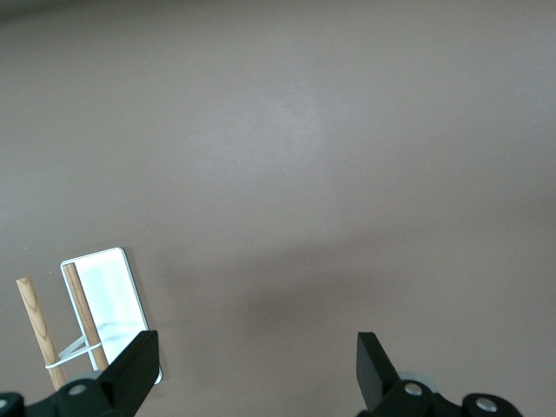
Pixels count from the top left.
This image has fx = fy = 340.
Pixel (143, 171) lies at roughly 53.8cm from the camera.
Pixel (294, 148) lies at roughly 53.1cm from the camera.
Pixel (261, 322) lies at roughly 55.7cm from the camera.
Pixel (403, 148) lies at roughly 52.9cm from the camera.
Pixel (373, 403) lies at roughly 12.4cm from the camera.
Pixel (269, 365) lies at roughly 56.3cm from the camera.
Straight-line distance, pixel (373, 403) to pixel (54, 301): 60.5cm.
